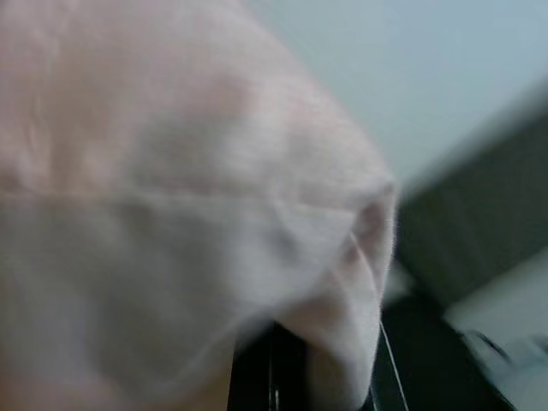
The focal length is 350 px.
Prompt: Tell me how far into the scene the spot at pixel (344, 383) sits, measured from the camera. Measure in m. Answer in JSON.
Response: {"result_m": 0.062}

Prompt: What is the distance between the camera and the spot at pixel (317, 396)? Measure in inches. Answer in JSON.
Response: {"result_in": 2.6}

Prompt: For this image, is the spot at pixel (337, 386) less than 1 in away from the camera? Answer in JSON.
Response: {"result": false}

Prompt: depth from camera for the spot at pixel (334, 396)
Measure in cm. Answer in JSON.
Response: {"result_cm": 6.2}

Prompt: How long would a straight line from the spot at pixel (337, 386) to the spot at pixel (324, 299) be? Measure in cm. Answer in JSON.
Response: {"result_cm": 1.5}

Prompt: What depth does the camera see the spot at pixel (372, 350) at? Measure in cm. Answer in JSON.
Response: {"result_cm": 6.0}

